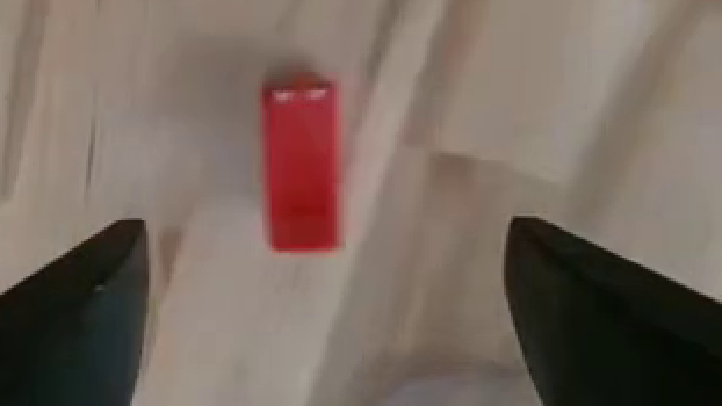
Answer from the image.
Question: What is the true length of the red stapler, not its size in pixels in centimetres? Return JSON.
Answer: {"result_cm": 4.3}

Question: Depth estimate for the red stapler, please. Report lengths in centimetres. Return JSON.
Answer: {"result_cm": 16.5}

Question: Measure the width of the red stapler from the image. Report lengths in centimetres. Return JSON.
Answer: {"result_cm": 1.7}

